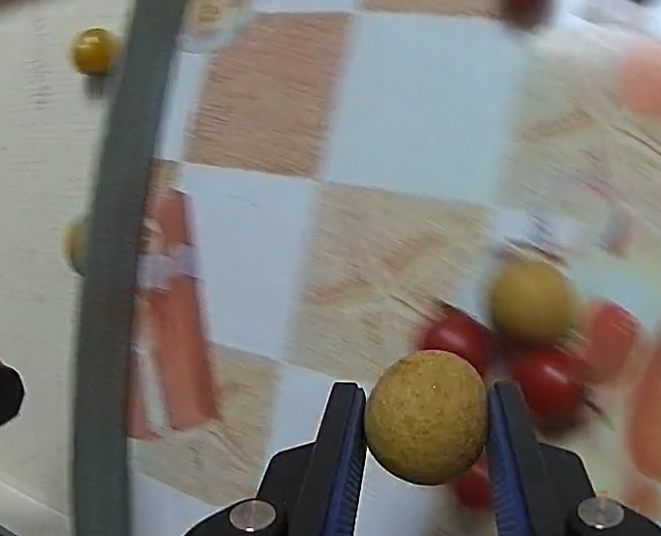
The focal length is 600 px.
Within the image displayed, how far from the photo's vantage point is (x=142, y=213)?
0.241 metres

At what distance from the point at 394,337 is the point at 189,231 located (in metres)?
0.094

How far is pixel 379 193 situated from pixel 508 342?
0.068 m

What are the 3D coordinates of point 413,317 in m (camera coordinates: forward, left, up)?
(0.195, -0.027, -0.016)

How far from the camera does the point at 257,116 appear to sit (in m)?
0.225

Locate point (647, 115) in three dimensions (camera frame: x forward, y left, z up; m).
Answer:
(0.166, -0.100, 0.049)

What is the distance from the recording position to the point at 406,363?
0.116m

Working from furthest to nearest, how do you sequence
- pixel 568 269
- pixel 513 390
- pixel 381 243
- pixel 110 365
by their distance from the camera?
pixel 110 365
pixel 381 243
pixel 568 269
pixel 513 390

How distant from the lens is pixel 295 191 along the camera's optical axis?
8.50 inches

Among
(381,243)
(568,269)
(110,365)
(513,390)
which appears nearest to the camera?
(513,390)

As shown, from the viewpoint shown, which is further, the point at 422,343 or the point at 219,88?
the point at 219,88

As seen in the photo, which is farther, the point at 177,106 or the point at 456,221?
the point at 177,106

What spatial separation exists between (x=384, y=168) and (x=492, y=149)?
37mm

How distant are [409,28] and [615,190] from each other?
93 mm

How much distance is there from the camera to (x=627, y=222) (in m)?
0.168

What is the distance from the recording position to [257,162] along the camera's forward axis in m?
0.224

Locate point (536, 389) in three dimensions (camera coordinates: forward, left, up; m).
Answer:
(0.160, -0.058, -0.035)

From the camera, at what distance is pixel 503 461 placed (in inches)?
3.66

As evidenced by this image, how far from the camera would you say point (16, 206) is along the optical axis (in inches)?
10.83

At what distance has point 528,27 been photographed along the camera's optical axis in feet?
0.604

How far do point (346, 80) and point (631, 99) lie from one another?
0.101m

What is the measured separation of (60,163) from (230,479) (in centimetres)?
16.4

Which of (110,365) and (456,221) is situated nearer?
(456,221)
